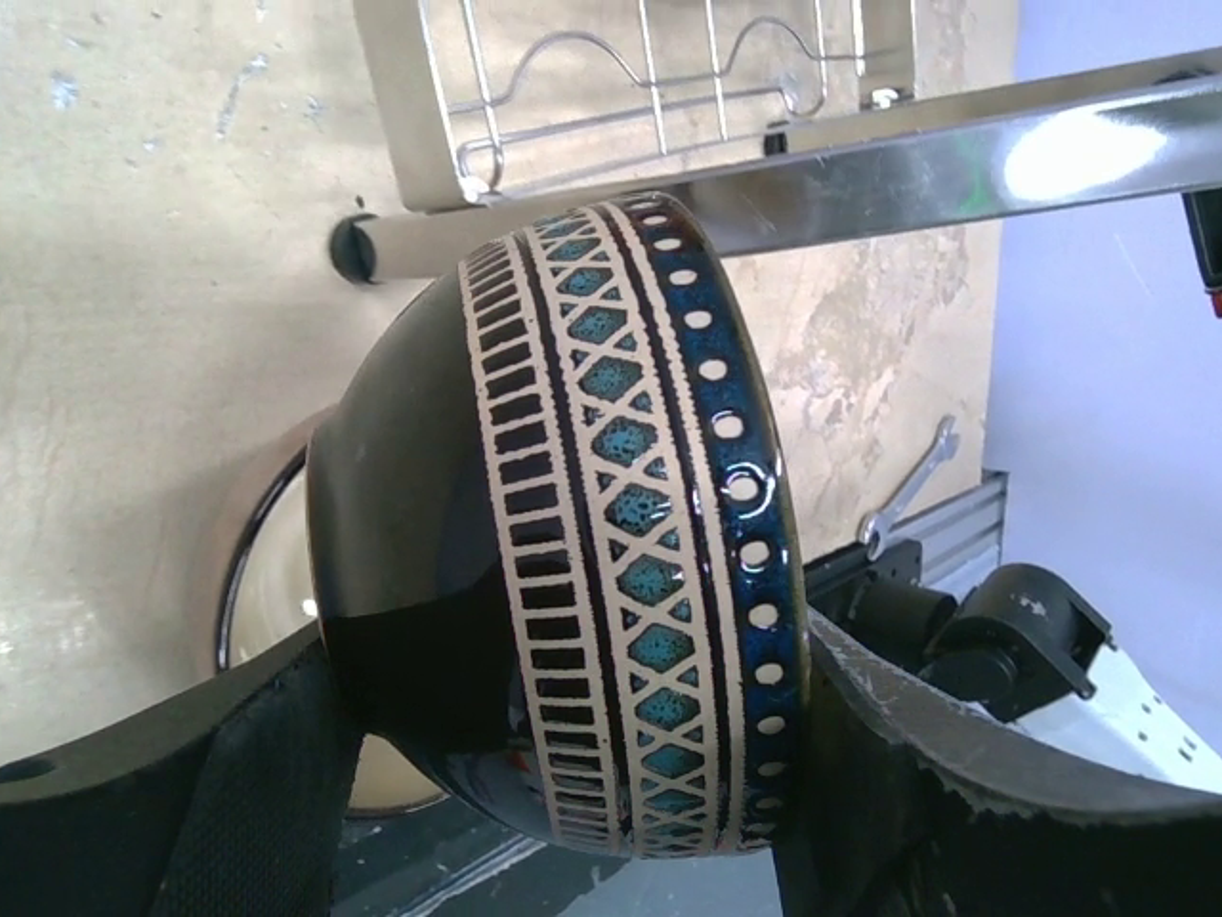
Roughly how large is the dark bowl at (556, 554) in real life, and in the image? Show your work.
True span ≈ 8.4 cm
Opposite edges: (503, 240), (601, 851)
Span in the image = √((601 − 503)² + (851 − 240)²) = 619 px
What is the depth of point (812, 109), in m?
0.465
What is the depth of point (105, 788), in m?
0.068
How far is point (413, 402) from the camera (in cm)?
10.5
